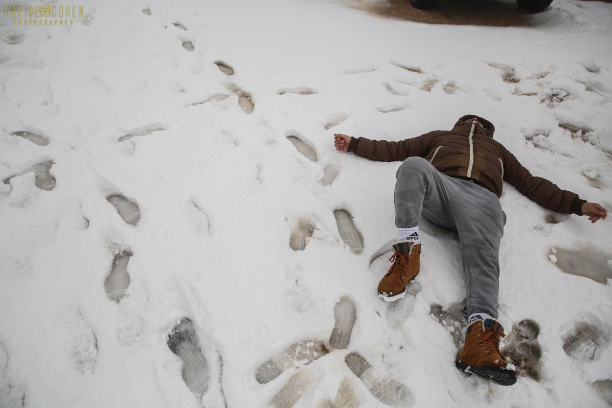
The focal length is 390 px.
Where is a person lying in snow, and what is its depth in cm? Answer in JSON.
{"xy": [466, 210], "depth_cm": 166.2}
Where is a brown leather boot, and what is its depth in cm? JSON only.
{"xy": [485, 353], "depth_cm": 133.9}
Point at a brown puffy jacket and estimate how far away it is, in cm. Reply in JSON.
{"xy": [473, 161], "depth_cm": 185.7}
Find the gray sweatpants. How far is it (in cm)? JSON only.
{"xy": [459, 218], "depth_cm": 166.0}
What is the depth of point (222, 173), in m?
1.984
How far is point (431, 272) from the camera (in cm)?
166.2
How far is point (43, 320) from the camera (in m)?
1.459
